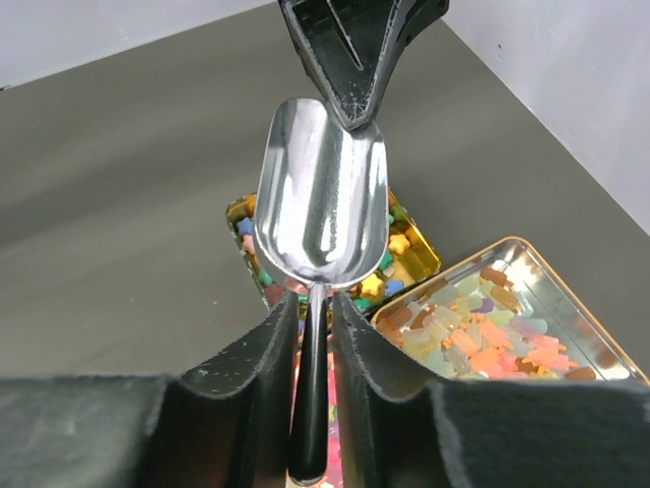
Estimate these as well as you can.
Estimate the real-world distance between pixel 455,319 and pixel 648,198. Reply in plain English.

Measured point to point, pixel 455,319 and pixel 648,198 are 26.6 cm apart.

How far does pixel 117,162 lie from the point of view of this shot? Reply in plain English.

Pixel 117,162 appears at a camera distance of 51.7 cm.

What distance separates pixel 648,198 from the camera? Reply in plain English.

In camera coordinates, pixel 648,198 has a depth of 44.1 cm.

